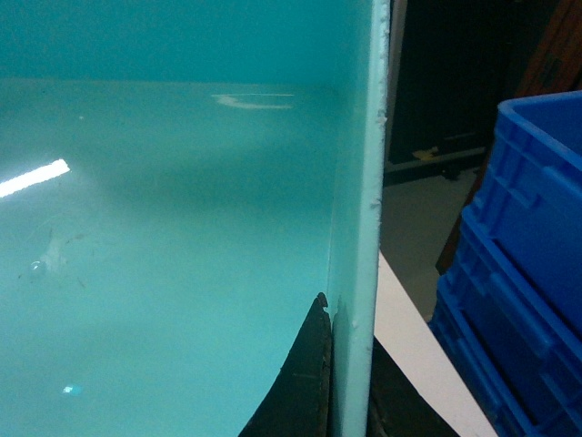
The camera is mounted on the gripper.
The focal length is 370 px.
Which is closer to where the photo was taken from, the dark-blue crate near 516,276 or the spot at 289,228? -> The closer one is the spot at 289,228.
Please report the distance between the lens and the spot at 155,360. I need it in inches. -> I'd estimate 6.3 inches.
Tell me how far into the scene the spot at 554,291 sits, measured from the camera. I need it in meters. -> Approximately 0.389 meters.
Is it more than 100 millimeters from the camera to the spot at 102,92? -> Yes
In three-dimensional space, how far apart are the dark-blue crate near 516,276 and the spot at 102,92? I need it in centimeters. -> Roughly 45.5 centimeters.
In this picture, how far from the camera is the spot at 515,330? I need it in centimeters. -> Looks like 45.3 centimeters.
